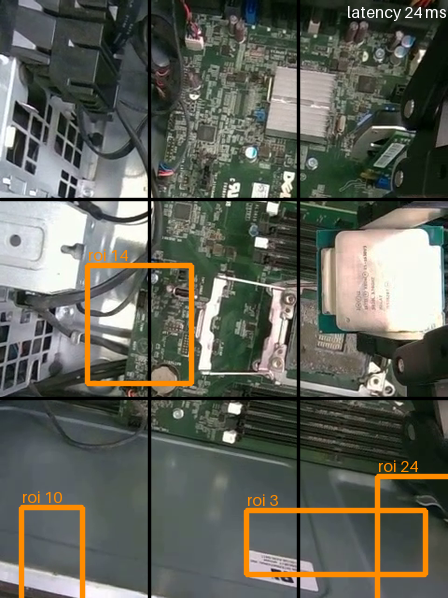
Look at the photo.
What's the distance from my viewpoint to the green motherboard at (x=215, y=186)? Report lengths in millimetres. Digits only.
267
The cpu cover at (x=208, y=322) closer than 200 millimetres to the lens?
no
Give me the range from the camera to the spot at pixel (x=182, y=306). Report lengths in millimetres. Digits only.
271
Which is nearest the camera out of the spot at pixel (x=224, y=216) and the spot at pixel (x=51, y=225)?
spot at pixel (x=51, y=225)
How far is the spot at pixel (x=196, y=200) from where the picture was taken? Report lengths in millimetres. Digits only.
268
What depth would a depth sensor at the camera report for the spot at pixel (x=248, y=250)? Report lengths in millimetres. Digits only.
267
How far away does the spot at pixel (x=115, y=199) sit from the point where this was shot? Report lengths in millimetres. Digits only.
284
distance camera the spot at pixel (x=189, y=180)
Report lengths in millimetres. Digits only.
268
